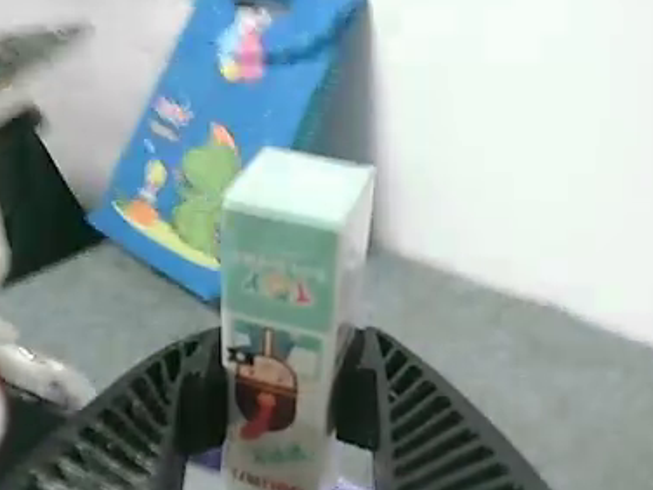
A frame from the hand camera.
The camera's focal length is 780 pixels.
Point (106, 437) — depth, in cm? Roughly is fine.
10 cm.
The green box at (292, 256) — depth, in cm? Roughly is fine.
11 cm.
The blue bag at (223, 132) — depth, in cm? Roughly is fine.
64 cm.
